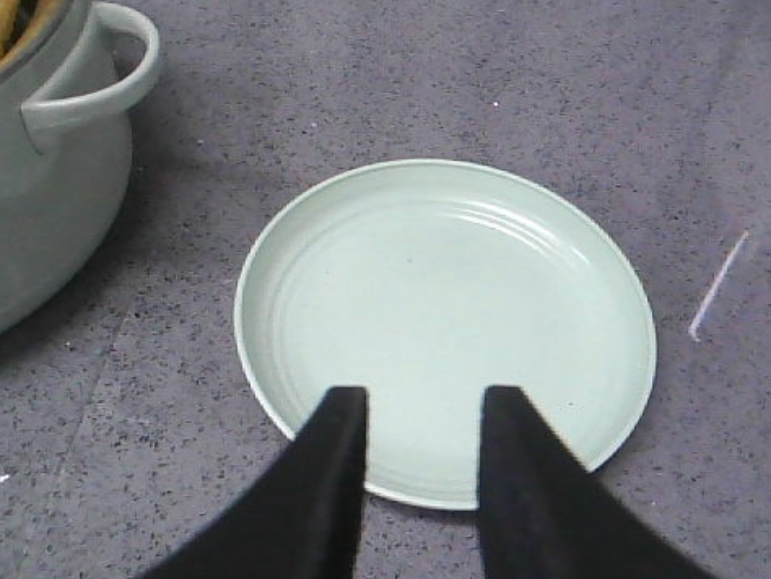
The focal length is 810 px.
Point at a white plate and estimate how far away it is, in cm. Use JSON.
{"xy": [422, 282], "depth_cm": 41.5}
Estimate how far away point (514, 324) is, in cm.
40.3
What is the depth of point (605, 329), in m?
0.39
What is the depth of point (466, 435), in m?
0.36
